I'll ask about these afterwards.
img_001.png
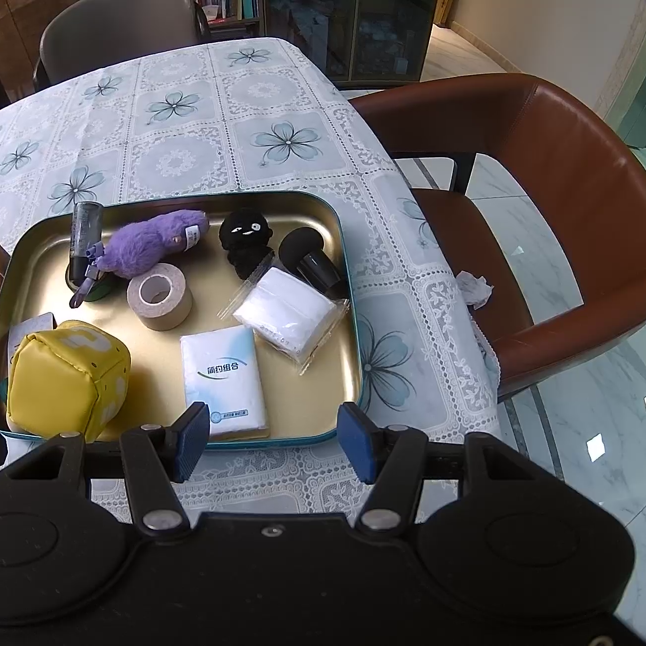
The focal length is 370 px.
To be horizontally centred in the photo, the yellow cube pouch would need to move right.
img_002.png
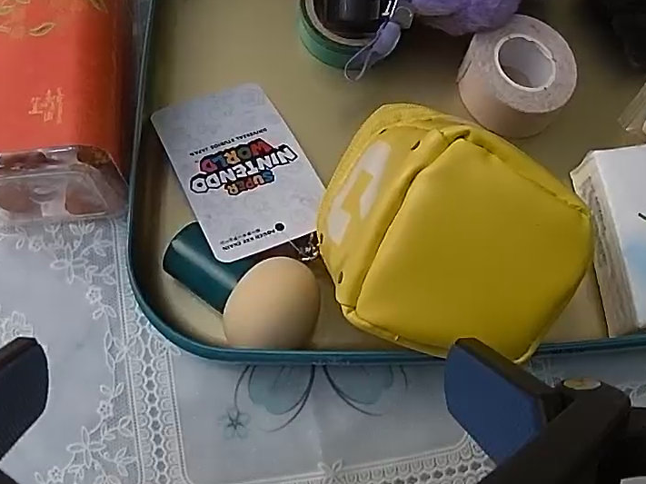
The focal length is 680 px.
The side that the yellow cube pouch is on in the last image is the right.
